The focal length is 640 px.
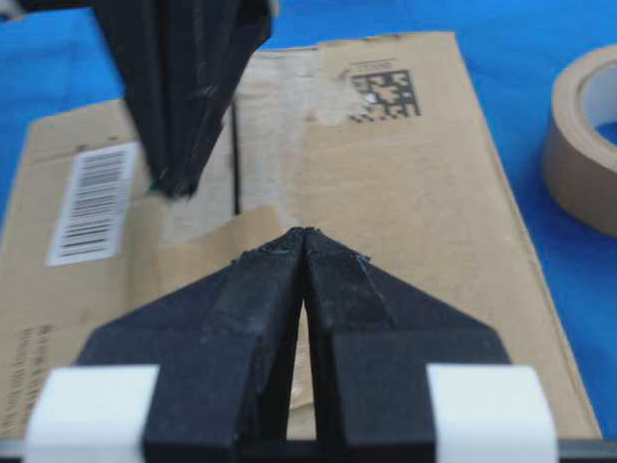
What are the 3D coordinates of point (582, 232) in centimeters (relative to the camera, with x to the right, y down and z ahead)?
(15.1, 0.0, 35.4)

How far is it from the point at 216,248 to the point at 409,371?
6.94 inches

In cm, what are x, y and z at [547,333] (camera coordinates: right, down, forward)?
(7.6, 3.2, 20.5)

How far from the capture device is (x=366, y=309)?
87 mm

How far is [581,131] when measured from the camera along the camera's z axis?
1.094 feet

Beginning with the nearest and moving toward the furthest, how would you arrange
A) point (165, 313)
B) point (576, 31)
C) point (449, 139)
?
point (165, 313), point (449, 139), point (576, 31)

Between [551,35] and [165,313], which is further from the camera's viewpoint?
[551,35]

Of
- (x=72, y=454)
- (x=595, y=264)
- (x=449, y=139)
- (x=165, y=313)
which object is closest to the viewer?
(x=72, y=454)

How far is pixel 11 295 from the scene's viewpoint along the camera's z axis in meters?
0.250

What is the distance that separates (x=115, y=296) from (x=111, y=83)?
0.971 feet

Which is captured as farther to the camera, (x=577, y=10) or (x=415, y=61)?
(x=577, y=10)

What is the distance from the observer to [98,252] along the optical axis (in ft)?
0.831

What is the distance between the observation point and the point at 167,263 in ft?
0.790

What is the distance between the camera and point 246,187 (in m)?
0.254

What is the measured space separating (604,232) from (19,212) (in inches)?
11.68

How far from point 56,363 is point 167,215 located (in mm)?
69

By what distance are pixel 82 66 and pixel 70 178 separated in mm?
257

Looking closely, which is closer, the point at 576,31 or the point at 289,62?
the point at 289,62

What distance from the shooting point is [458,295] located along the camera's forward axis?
218mm

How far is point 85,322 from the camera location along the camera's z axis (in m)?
0.233

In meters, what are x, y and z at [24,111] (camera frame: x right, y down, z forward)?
(-0.217, -0.091, 0.483)

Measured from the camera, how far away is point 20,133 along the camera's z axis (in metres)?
0.470
